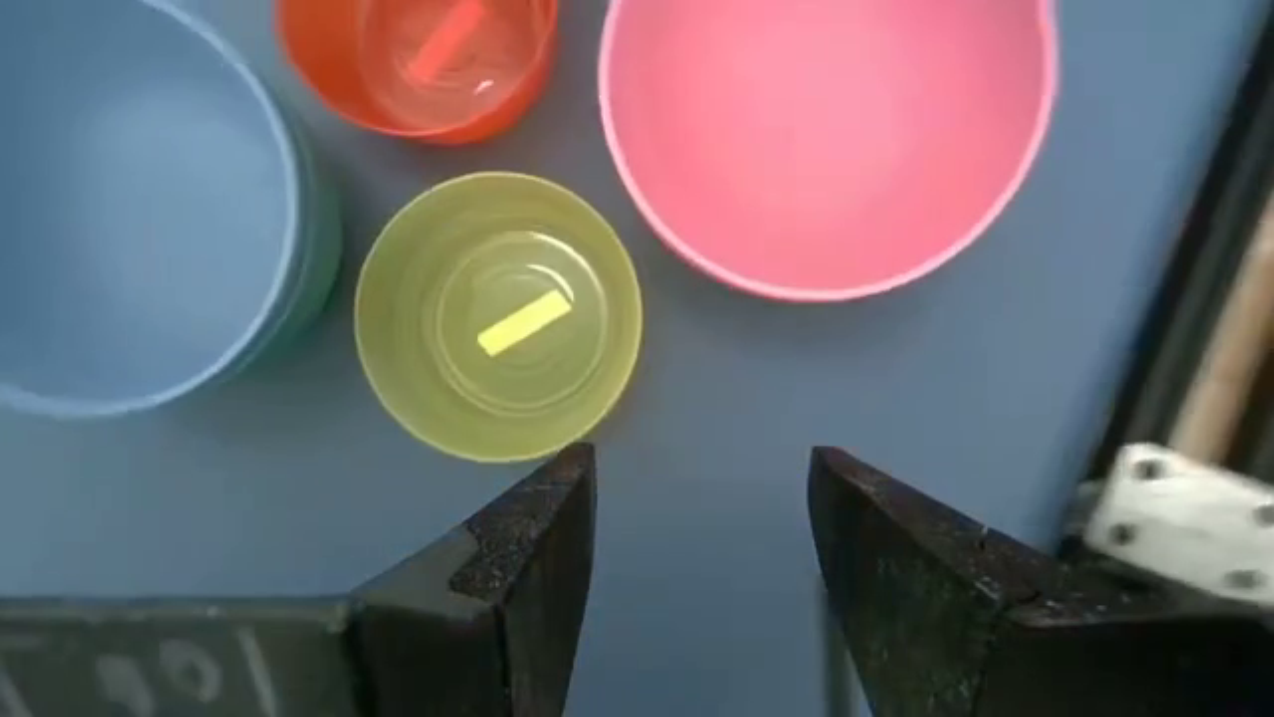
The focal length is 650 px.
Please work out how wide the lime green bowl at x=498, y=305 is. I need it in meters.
I'd put it at 0.118 m.
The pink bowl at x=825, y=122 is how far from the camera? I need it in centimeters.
25.1 cm from the camera.
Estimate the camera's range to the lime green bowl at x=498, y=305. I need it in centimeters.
Looks like 30.1 cm.
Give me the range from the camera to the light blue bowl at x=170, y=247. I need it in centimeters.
About 28.5 cm from the camera.
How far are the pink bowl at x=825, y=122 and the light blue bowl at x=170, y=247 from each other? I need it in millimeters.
287 mm
